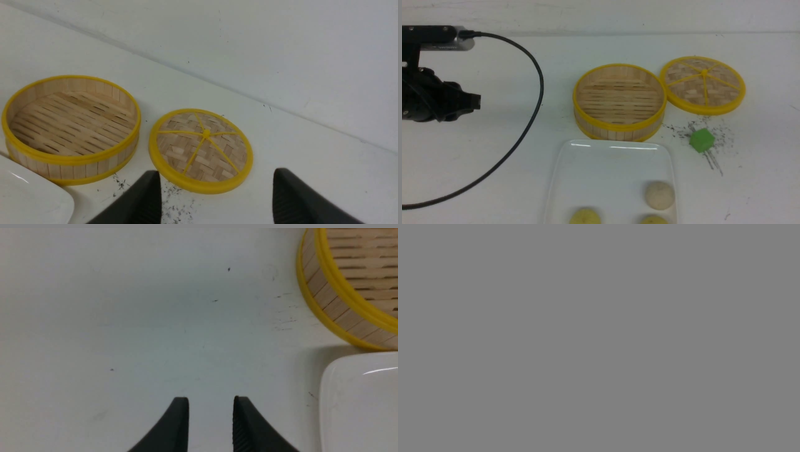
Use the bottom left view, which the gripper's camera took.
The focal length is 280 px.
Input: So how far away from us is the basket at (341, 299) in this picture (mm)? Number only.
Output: 303
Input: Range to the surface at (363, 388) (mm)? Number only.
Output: 321
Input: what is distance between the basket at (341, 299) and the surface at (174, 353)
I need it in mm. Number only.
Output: 193
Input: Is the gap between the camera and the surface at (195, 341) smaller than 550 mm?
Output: Yes
